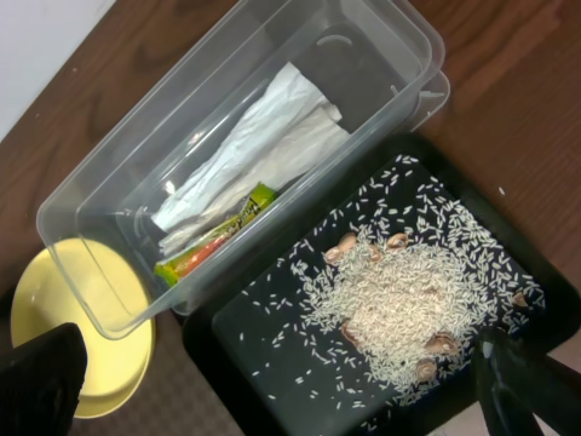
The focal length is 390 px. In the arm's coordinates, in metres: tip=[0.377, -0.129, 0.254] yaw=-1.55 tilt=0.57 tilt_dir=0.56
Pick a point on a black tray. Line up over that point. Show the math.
Black tray: at (303, 416)
Going straight down, the gripper lands at: (367, 274)
Gap right in the image ≈ -0.057 m
Gap up in the image ≈ -0.130 m
Image right, in the arm's axes = (cos(yaw), sin(yaw)) = (cos(-1.55), sin(-1.55)) = (0.021, -1.000)
Image up, in the arm's axes = (-sin(yaw), cos(yaw)) = (1.000, 0.021)
Move = gap right × image right + gap up × image up = -0.057 × (0.021, -1.000) + (-0.130) × (1.000, 0.021) = (-0.131, 0.054) m
New position = tip + move = (0.377, -0.129) + (-0.131, 0.054) = (0.246, -0.075) m
Distance to move = √((-0.131)² + 0.054²) = 0.142 m
Lined up already (within 0.02 m)? 0.142 ≥ 0.02, so no
